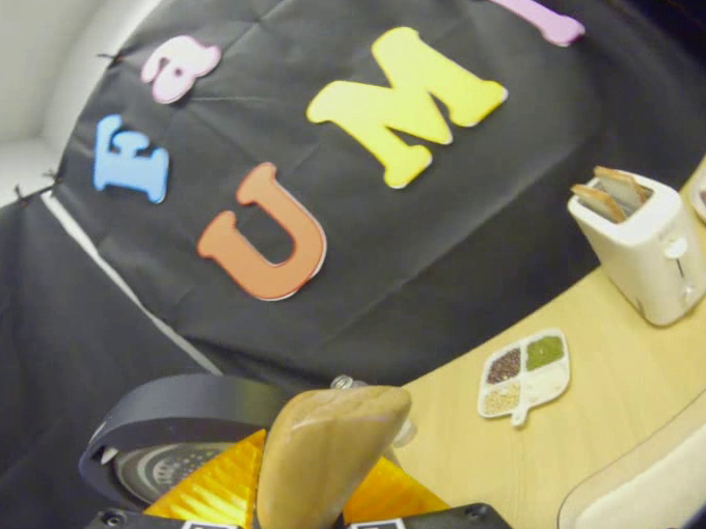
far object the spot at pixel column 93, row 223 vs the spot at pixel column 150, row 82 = the spot at pixel column 93, row 223
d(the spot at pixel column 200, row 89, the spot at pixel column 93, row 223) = 27 inches
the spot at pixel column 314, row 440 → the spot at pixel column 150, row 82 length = 44 inches
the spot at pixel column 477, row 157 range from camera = 25 inches
